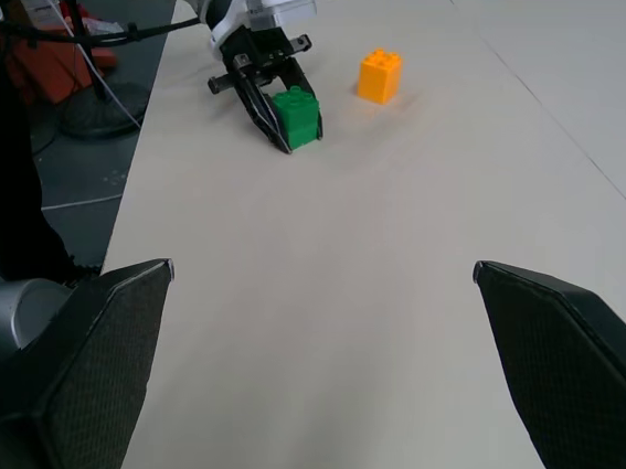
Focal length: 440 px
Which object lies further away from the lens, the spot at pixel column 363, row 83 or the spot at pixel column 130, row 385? The spot at pixel column 363, row 83.
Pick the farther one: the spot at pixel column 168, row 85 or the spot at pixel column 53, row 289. The spot at pixel column 168, row 85.
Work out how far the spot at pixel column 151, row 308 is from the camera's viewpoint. About 8.8 centimeters.
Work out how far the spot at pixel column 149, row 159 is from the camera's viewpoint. About 37.1 centimeters.
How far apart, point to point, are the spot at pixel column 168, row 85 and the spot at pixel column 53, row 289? About 23.7 centimeters.
